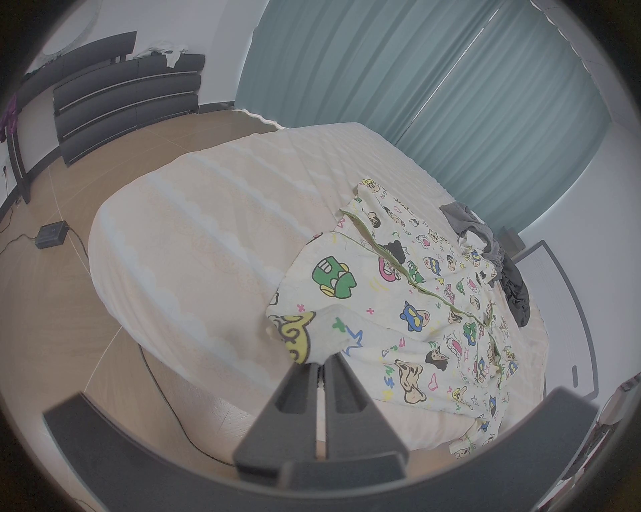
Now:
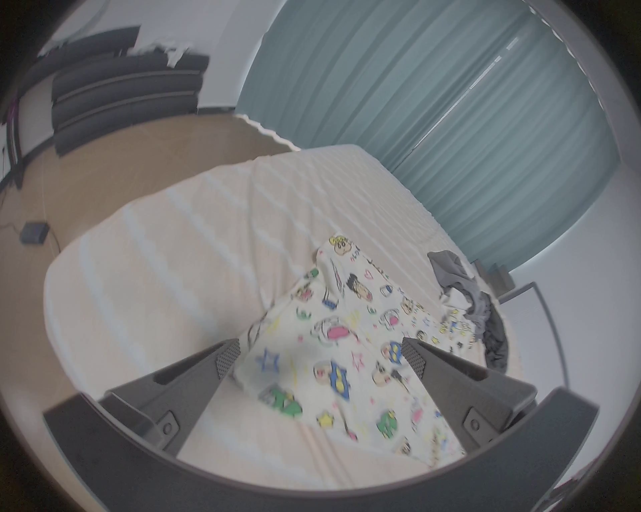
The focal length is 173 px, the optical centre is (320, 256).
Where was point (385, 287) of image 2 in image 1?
[412, 220]
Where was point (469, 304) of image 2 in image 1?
[484, 244]
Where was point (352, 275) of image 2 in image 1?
[385, 207]
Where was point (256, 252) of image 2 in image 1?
[313, 181]
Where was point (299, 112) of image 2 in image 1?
[297, 99]
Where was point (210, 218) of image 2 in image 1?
[270, 159]
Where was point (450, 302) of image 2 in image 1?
[467, 242]
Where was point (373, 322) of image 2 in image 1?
[411, 240]
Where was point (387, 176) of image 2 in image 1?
[391, 147]
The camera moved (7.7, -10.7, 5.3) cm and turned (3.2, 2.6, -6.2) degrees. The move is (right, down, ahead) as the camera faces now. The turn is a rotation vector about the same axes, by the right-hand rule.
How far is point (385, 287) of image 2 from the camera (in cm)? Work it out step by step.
Match in image 1: (412, 220)
Lens distortion: too large to triangulate
Depth ~ 34.6 cm
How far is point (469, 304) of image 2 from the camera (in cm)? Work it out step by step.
Match in image 1: (484, 244)
Lens distortion: too large to triangulate
Depth ~ 43.7 cm
